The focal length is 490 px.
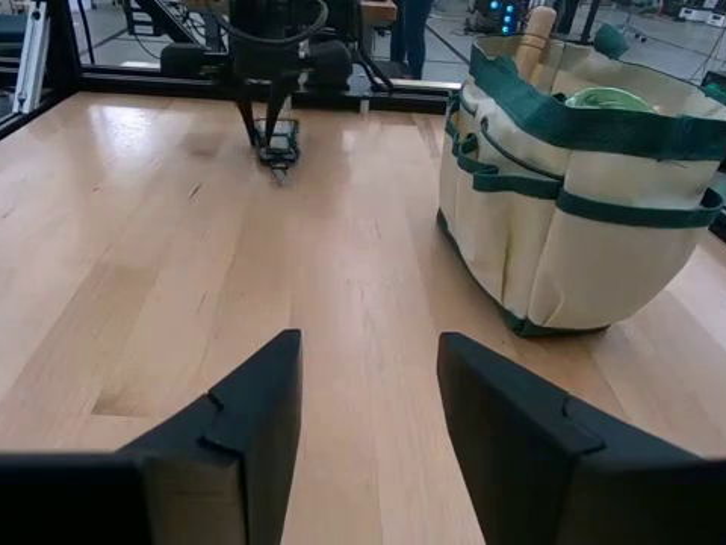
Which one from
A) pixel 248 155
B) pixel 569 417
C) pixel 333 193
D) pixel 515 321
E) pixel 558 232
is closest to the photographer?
pixel 569 417

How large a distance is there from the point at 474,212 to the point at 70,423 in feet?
0.821

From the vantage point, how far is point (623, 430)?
66 mm

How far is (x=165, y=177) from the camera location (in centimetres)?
46.2

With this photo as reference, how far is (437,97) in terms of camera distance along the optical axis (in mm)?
721

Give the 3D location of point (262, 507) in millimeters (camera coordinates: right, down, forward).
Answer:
(-15, 34, 70)

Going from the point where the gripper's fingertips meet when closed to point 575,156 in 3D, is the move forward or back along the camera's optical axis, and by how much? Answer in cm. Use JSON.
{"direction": "forward", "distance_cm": 13.8}

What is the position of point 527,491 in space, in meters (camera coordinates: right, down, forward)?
(0.023, 0.031, 0.070)

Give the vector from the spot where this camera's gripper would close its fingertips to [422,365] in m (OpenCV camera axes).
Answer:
(0.031, 0.036, 0.181)

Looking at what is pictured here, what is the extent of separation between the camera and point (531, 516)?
70 mm

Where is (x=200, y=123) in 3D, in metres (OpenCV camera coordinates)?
(-0.201, -0.184, 0.591)

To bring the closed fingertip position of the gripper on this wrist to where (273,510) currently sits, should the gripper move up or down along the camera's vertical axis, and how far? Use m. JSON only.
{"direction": "down", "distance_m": 0.020}

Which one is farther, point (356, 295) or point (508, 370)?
point (356, 295)

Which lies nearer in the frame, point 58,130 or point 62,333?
point 62,333

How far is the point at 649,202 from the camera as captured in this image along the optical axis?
254 mm

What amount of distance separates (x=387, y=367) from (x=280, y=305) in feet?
0.279

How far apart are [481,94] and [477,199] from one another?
7.4cm

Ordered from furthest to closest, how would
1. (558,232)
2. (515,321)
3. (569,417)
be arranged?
(515,321) > (558,232) > (569,417)

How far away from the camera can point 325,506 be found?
212mm

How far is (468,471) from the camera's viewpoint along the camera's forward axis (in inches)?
3.60

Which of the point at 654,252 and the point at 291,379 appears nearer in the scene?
the point at 291,379

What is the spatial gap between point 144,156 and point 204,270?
0.733 feet

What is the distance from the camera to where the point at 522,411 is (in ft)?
0.233

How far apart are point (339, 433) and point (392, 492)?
3.9cm

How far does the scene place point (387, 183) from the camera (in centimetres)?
49.6

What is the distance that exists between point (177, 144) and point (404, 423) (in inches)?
16.53

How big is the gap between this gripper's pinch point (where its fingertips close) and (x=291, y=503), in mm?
135
